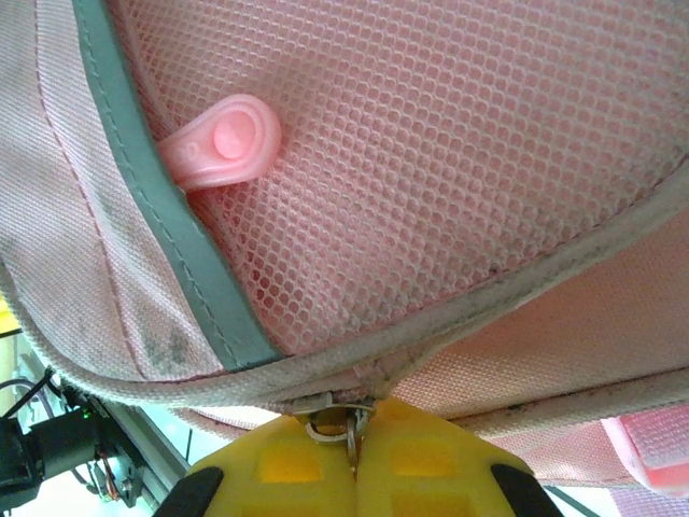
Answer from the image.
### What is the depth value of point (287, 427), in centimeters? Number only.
7.6

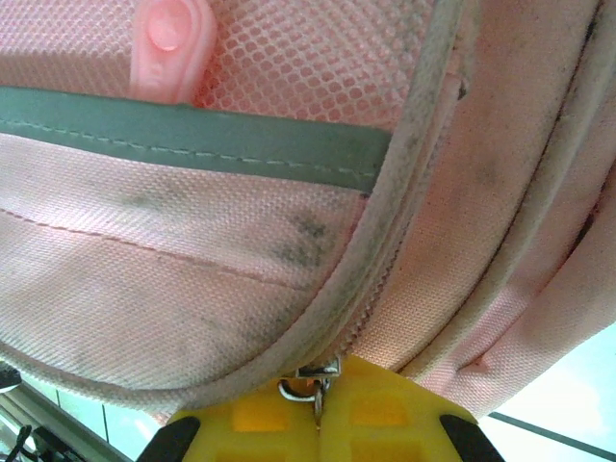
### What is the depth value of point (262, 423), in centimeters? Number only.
6.5

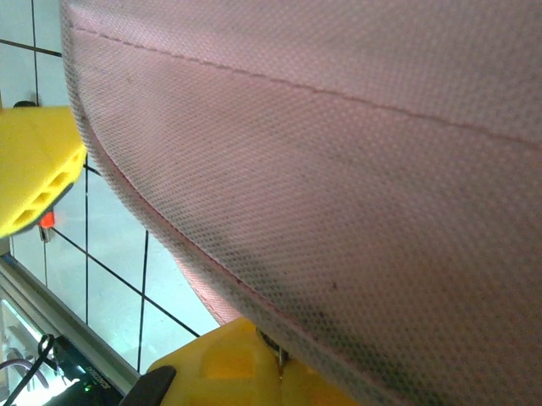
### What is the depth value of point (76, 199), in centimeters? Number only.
35.8

